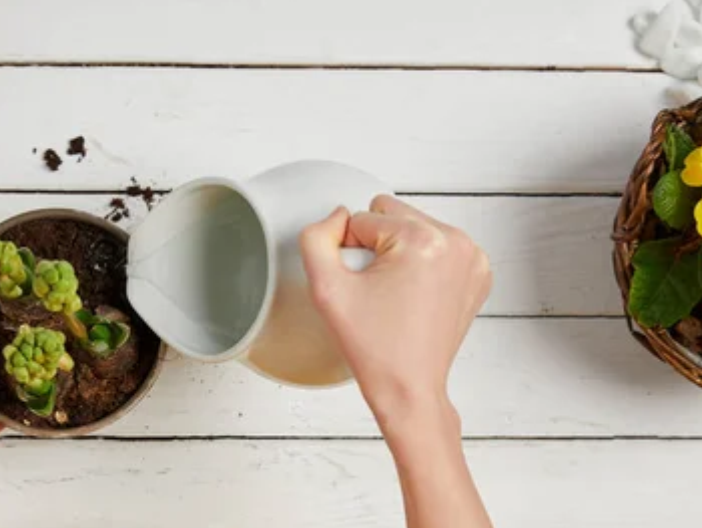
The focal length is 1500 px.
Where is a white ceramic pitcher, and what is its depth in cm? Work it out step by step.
Position in the image: (245, 270)
Edge pixels: (161, 338), (366, 173)
Size in the image = √((366 − 161)² + (338 − 173)²) = 263 px
Actual size ≈ 14.5 cm
Depth = focal length × actual size ÷ size in the image = 1500 × 14.5 ÷ 263 = 82.7 cm
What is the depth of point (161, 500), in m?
0.98
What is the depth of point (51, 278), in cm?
73.4
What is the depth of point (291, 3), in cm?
96.5
